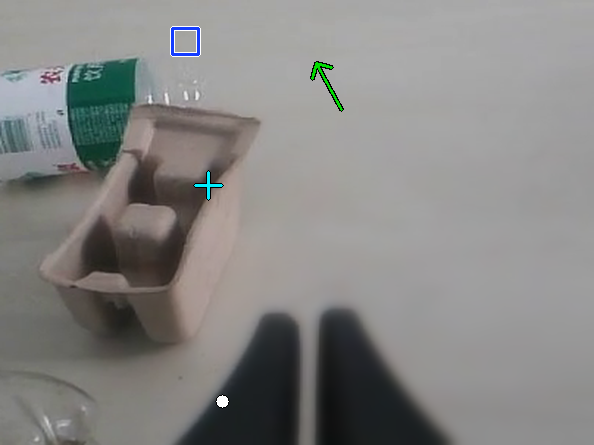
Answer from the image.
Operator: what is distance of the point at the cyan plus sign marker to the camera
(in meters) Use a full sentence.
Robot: The range from the camera to the point at the cyan plus sign marker is 0.36 m.
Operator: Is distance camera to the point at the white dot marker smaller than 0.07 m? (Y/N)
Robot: N
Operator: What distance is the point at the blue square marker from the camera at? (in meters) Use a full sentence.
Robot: The point at the blue square marker has a depth from the camera of 0.55 m.
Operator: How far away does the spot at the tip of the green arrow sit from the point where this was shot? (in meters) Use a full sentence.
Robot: The spot at the tip of the green arrow is at a depth of 0.51 m.
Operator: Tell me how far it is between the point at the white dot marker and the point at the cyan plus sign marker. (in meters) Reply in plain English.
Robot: Straight-line distance, the point at the white dot marker to the point at the cyan plus sign marker: 0.27 m.
